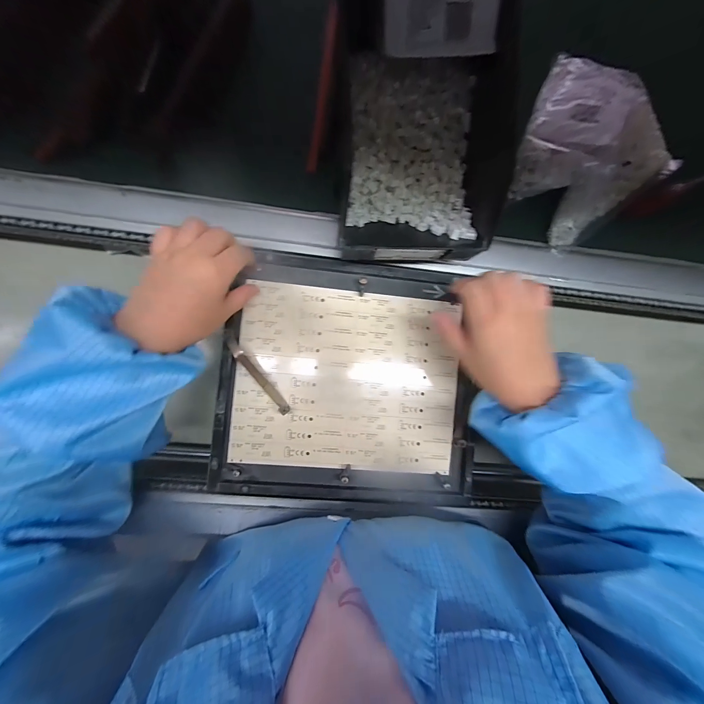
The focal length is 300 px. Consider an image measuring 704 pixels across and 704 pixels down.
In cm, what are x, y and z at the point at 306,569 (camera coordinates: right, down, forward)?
(-3.3, 16.0, 21.7)

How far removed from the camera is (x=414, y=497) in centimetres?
35.2

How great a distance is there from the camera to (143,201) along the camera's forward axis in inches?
13.30

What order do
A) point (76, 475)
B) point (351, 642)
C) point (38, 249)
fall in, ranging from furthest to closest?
point (38, 249) → point (76, 475) → point (351, 642)

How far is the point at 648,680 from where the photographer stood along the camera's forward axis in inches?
7.26

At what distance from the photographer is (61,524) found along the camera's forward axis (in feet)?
0.748

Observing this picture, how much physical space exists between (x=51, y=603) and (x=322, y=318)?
0.307 meters

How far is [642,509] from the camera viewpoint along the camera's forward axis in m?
0.250

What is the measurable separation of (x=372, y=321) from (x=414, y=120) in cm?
22.0

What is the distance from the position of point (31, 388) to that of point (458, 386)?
1.271 ft

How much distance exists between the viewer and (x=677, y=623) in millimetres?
190

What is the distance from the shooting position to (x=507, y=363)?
10.42 inches

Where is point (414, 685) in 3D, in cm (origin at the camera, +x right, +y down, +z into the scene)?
(3.6, 19.1, 16.9)

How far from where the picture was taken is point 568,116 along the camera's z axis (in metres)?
0.326

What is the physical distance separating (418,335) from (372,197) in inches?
6.55

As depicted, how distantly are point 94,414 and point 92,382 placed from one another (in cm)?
2.4

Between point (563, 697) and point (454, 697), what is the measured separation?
0.187ft

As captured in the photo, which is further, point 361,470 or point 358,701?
point 361,470

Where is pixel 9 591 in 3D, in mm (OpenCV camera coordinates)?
(-216, 151, 186)

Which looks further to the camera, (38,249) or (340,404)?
(38,249)

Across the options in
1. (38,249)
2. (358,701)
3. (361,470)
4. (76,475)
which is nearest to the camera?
(358,701)

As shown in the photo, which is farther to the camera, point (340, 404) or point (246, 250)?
point (340, 404)

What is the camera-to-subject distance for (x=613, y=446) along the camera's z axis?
0.842 feet
